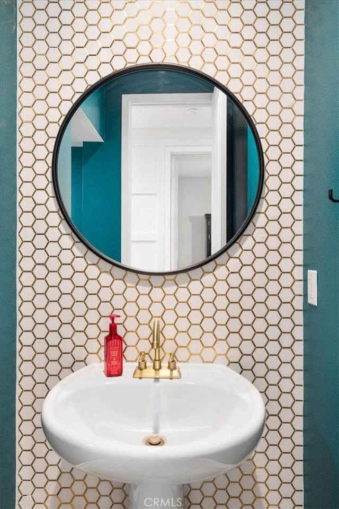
For the red soap dispenser bottle versus the sink rim, the deeper object is the red soap dispenser bottle.
The depth of the black mirror frame @ column 125, row 72 is 186 centimeters.
In this image, the depth of the round mirror is roughly 186 centimeters.
From the lens, pixel column 38, row 331 is about 189 centimeters away.
The red soap dispenser bottle @ column 113, row 350 and the sink rim @ column 141, row 449 are 46 centimeters apart.
